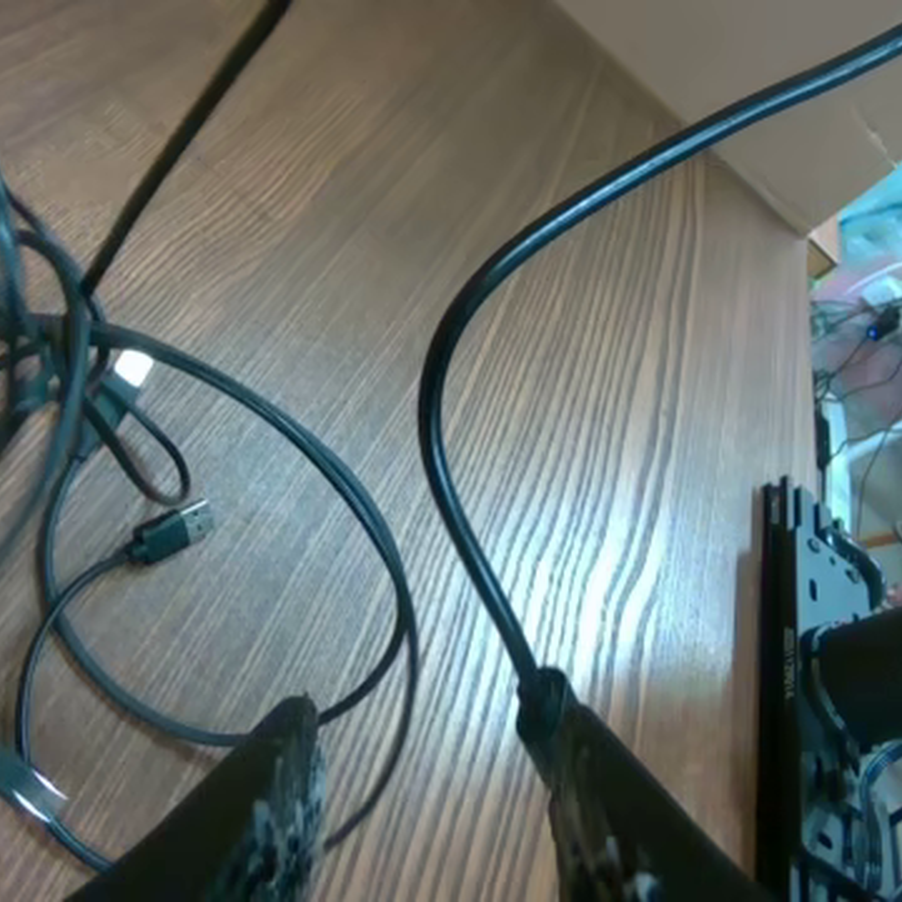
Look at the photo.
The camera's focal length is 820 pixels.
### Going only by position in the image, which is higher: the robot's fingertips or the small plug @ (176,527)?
the small plug @ (176,527)

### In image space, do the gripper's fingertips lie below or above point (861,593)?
below

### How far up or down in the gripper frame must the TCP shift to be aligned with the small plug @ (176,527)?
3.1 in down

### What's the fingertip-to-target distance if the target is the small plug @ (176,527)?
8.6 in

